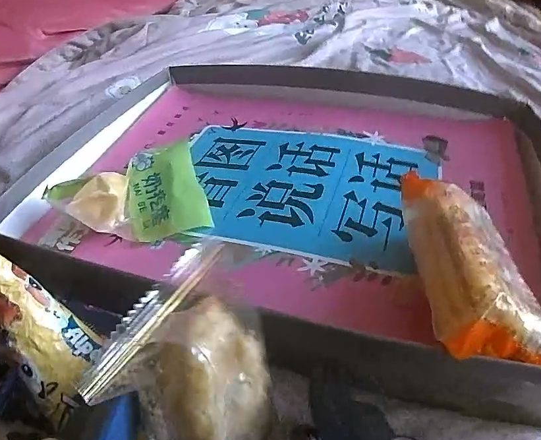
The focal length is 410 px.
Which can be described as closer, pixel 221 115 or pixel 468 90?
pixel 468 90

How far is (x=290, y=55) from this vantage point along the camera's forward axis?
440 millimetres

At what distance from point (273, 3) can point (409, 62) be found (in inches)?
14.57

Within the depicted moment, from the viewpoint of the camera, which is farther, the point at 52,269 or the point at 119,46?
the point at 119,46

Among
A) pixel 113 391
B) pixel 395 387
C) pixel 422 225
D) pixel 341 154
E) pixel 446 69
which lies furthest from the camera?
pixel 446 69

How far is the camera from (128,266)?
0.622 ft

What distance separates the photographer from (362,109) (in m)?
0.30

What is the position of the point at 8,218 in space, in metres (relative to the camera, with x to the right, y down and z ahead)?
(-0.154, -0.004, 0.204)

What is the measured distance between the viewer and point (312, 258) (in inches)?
7.22

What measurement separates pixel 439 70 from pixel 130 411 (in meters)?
0.44

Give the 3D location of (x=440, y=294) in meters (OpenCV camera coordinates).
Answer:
(0.059, 0.024, 0.128)

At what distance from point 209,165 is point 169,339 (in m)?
0.17

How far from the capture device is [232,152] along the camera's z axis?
26.5cm

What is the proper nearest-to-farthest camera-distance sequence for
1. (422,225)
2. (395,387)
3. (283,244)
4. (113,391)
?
(113,391) < (395,387) < (422,225) < (283,244)

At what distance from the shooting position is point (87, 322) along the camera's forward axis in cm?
13.8

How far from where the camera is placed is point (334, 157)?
0.25 m

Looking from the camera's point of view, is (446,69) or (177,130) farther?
(446,69)

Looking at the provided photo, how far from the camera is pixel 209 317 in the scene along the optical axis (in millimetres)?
111

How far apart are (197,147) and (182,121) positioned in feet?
0.15

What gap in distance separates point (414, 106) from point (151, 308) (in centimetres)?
25.2

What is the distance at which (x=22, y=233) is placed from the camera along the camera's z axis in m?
0.21

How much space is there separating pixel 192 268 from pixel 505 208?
0.17 m

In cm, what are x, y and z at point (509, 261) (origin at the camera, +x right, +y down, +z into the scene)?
(9.4, 1.4, 13.9)
